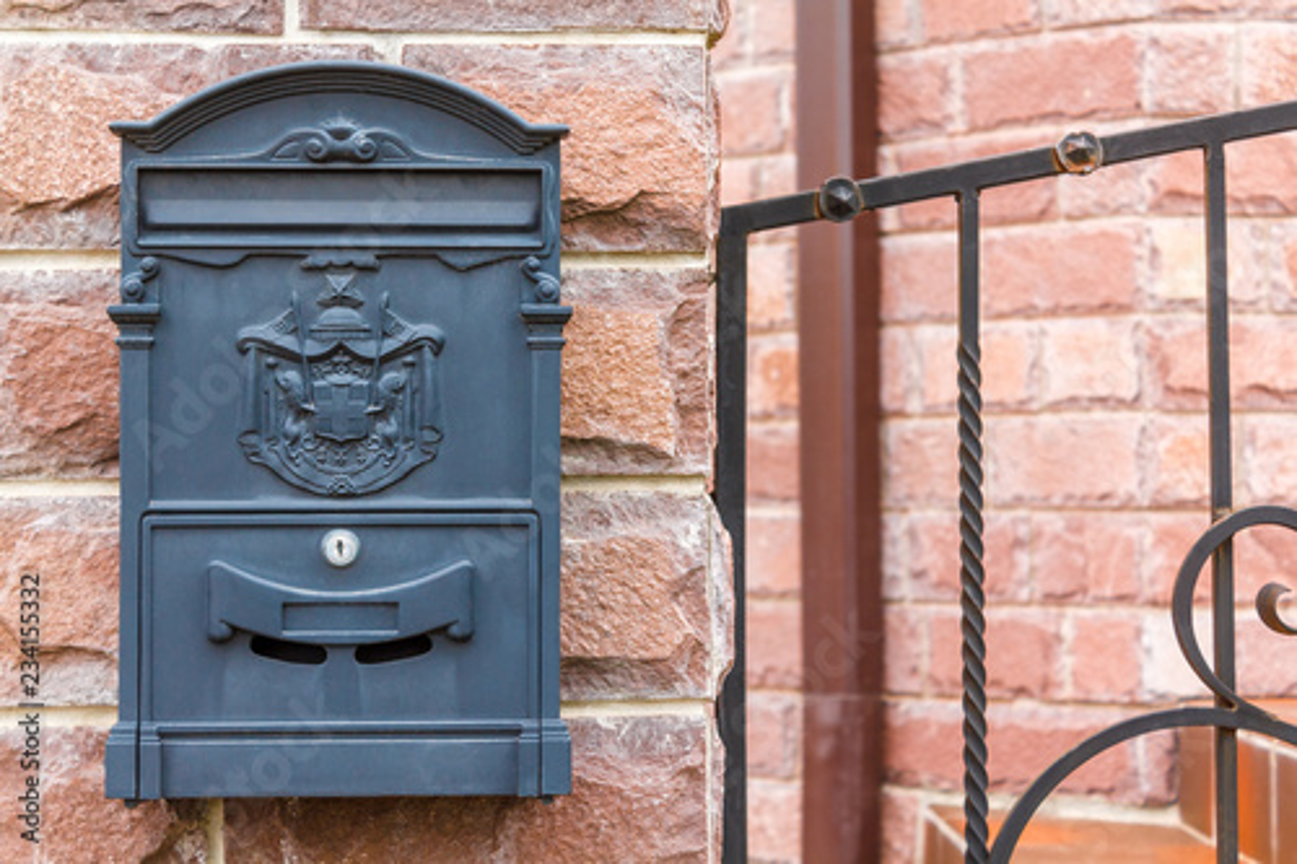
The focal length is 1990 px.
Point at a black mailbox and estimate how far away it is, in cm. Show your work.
Position in the image: (335, 442)
Edge pixels: (335, 795), (341, 63)
Size in pixels = √((341 − 335)² + (795 − 63)²) = 732 px
Actual size ≈ 41.2 cm
Depth = focal length × actual size / size in pixels = 1990 × 41.2 / 732 = 112.0 cm
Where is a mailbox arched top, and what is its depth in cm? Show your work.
Position in the image: (335, 81)
Edge pixels: (118, 123), (564, 128)
Size in pixels = √((564 − 118)² + (128 − 123)²) = 446 px
Actual size ≈ 25.4 cm
Depth = focal length × actual size / size in pixels = 1990 × 25.4 / 446 = 113.3 cm
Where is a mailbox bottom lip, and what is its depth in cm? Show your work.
Position in the image: (348, 764)
Edge pixels: (110, 769), (566, 764)
Size in pixels = √((566 − 110)² + (769 − 764)²) = 456 px
Actual size ≈ 25.5 cm
Depth = focal length × actual size / size in pixels = 1990 × 25.5 / 456 = 111.3 cm
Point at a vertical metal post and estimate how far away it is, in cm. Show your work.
Position in the image: (1220, 494)
Edge pixels: (1215, 146), (1230, 862)
Size in pixels = √((1230 − 1215)² + (862 − 146)²) = 716 px
Actual size ≈ 42.1 cm
Depth = focal length × actual size / size in pixels = 1990 × 42.1 / 716 = 117.0 cm
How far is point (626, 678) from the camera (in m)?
1.20
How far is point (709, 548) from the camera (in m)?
1.20
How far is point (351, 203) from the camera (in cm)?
113.0
